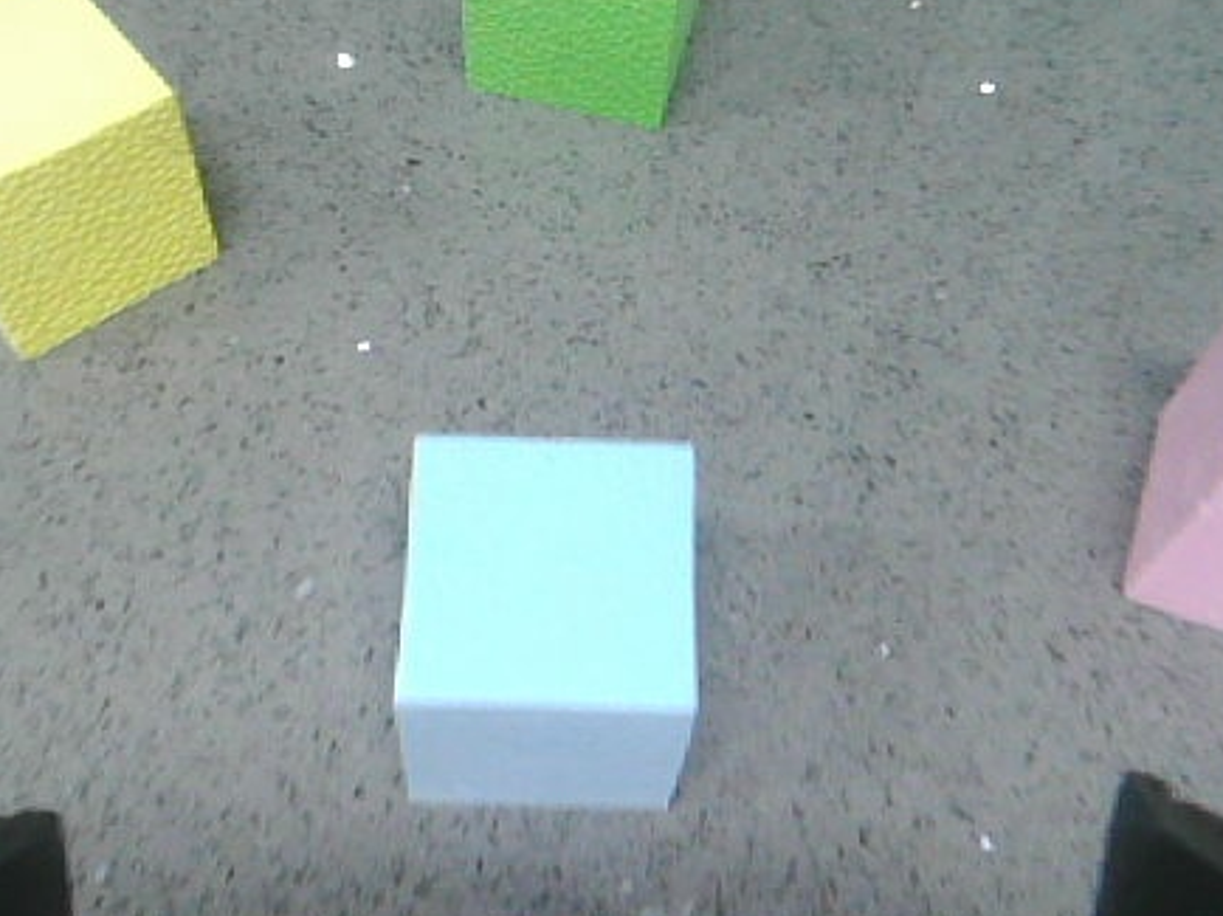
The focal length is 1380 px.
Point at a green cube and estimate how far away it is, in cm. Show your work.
Position in the image: (573, 35)
Edges: (466, 45), (686, 45)
Apparent span = 686 - 466 = 220 px
Actual span ≈ 6.4 cm
Distance = focal length · actual span / apparent span = 1380 · 6.4 / 220 = 40.1 cm
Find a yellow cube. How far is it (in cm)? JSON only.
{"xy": [29, 139], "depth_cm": 32.1}
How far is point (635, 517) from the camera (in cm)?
28.2
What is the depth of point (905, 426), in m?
0.369
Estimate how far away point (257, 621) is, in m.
0.334
